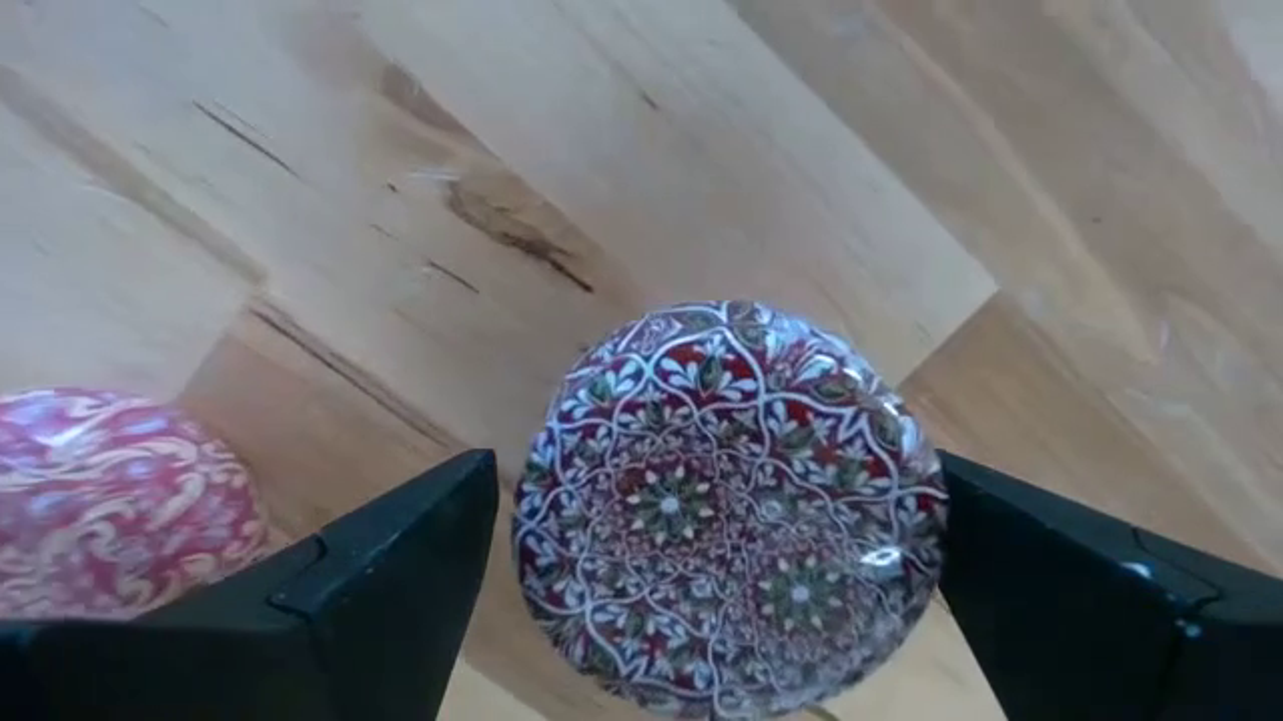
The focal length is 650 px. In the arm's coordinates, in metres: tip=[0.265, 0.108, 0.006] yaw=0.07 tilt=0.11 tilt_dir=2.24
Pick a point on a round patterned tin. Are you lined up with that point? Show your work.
Round patterned tin: at (732, 509)
Where the gripper would land: (717, 471)
Offset right in the image ≈ 0.001 m
Offset up in the image ≈ 0.005 m, ignoring height (the point only appears below the landing spot because of the viewpoint)
Image right, in the arm's axes = (cos(yaw), sin(yaw)) = (cos(0.07), sin(0.07)) = (0.998, 0.070)
Image up, in the arm's axes = (-sin(yaw), cos(yaw)) = (-0.070, 0.998)
Move = offset right × image right + offset up × image up = 0.001 × (0.998, 0.070) + 0.005 × (-0.070, 0.998) = (0.001, 0.005) m
Goal = tip + move = (0.265, 0.108) + (0.001, 0.005) = (0.266, 0.113) m
Length of the move = √(0.001² + 0.005²) = 0.005 m
Lined up (within 0.02 m)? 0.005 < 0.02, so yes
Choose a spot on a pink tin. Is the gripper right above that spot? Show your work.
Pink tin: at (111, 499)
Where the gripper would land: (717, 471)
Offset right in the image ≈ -0.091 m
Offset up in the image ≈ 0.001 m
Image right, in the arm's axes = (cos(yaw), sin(yaw)) = (cos(0.07), sin(0.07)) = (0.998, 0.070)
Image up, in the arm's axes = (-sin(yaw), cos(yaw)) = (-0.070, 0.998)
Move = offset right × image right + offset up × image up = -0.091 × (0.998, 0.070) + 0.001 × (-0.070, 0.998) = (-0.091, -0.005) m
Goal = tip + move = (0.265, 0.108) + (-0.091, -0.005) = (0.174, 0.103) m
Length of the move = √((-0.091)² + (-0.005)²) = 0.091 m
Lined up (within 0.02 m)? 0.091 ≥ 0.02, so no
